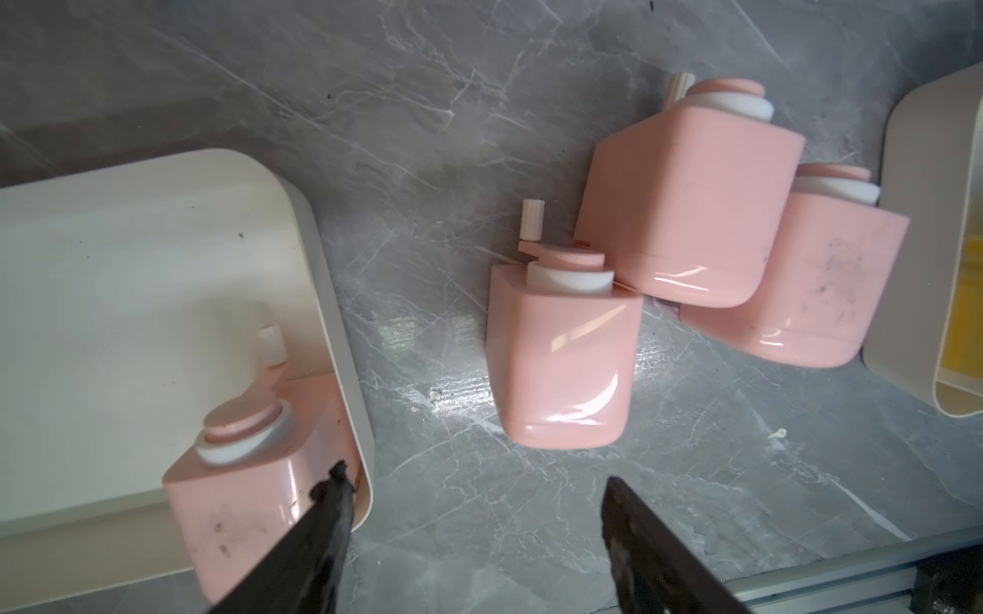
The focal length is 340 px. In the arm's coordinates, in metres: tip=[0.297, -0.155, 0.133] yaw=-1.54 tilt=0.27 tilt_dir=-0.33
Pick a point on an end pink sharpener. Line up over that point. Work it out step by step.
End pink sharpener: pixel (691, 175)
Going straight down, the gripper lands at: (462, 346)
Offset right in the image ≈ 0.079 m
Offset up in the image ≈ 0.085 m
Image right, in the arm's axes = (cos(yaw), sin(yaw)) = (cos(-1.54), sin(-1.54)) = (0.031, -1.000)
Image up, in the arm's axes = (-sin(yaw), cos(yaw)) = (1.000, 0.031)
Move = offset right × image right + offset up × image up = 0.079 × (0.031, -1.000) + 0.085 × (1.000, 0.031) = (0.087, -0.076) m
New position = tip + move = (0.297, -0.155) + (0.087, -0.076) = (0.384, -0.231) m
Length of the move = √(0.087² + (-0.076)²) = 0.116 m
Already lined up (within 0.02 m)? 0.116 ≥ 0.02, so no
